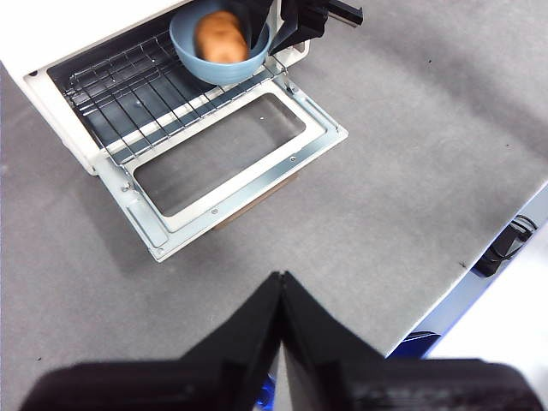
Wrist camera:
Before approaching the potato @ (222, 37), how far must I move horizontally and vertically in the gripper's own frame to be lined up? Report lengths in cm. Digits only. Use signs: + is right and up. (-7.1, 9.7)
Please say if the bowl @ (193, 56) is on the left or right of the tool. left
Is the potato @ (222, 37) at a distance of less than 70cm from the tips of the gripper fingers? Yes.
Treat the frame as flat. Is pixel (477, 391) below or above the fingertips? Below.
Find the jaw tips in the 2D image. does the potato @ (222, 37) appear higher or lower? Higher.
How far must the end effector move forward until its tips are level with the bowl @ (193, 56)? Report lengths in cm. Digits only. 39.8
